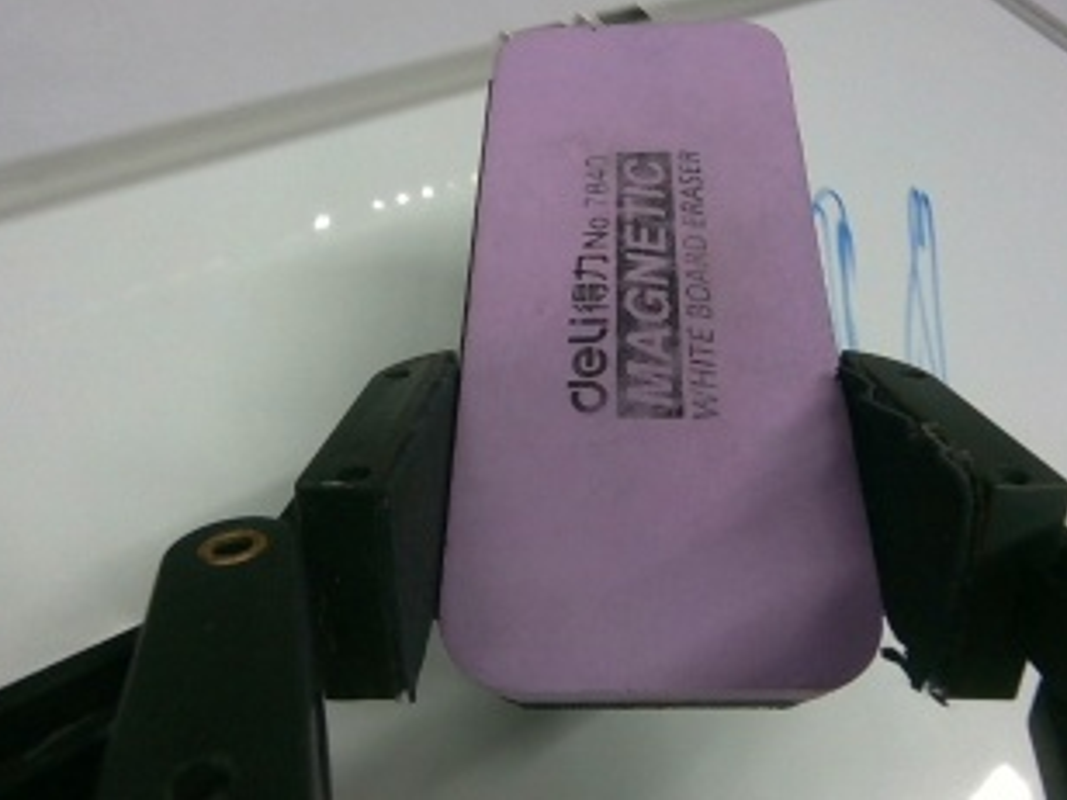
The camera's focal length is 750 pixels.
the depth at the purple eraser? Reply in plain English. It's 8.0 centimetres away.
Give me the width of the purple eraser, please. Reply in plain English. Looks like 4.4 centimetres.
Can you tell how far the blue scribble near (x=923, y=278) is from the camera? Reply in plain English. I'd estimate 22.1 centimetres.
